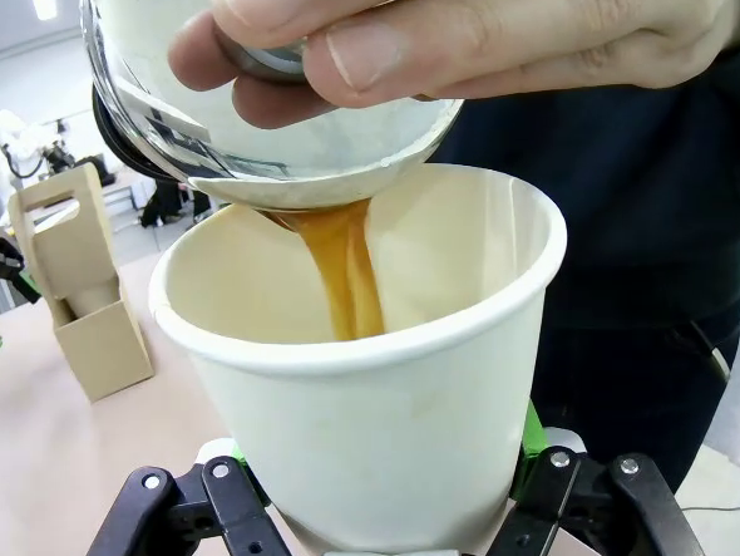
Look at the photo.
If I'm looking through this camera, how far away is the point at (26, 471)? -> It's roughly 12.3 in from the lens.
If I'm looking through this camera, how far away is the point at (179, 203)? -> It's roughly 171.9 in from the lens.
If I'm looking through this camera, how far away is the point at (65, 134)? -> It's roughly 192.9 in from the lens.
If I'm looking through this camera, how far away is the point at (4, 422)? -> It's roughly 14.8 in from the lens.
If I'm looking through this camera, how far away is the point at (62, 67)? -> It's roughly 179.8 in from the lens.
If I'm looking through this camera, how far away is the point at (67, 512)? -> It's roughly 10.7 in from the lens.
